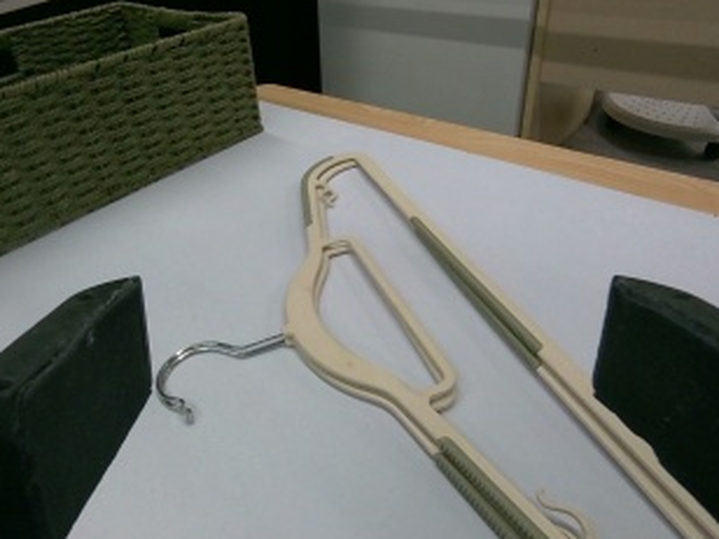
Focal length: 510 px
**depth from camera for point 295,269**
Around 0.361 m.

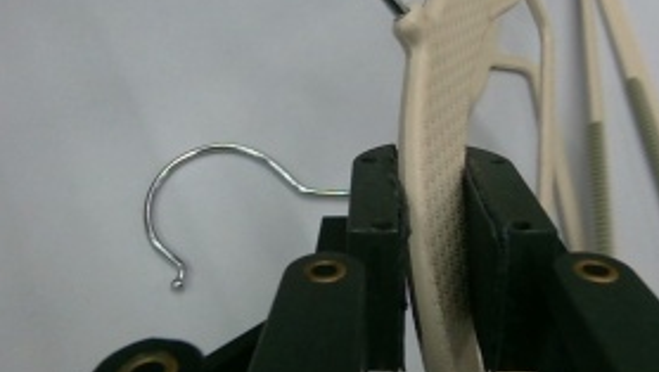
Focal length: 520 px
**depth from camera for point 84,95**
Around 0.188 m.

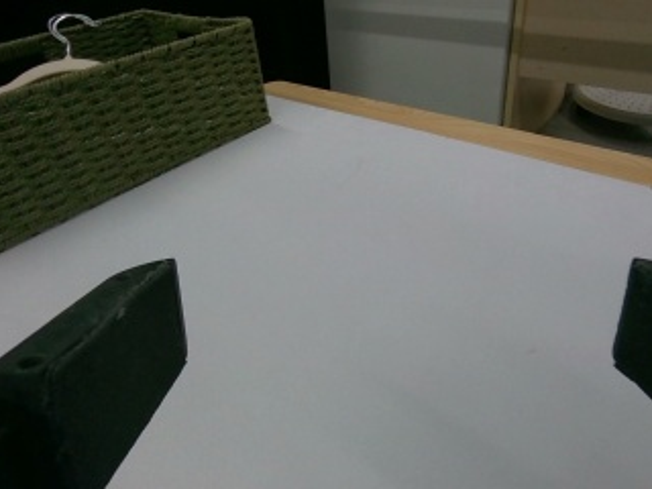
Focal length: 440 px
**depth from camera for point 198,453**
Around 0.234 m.

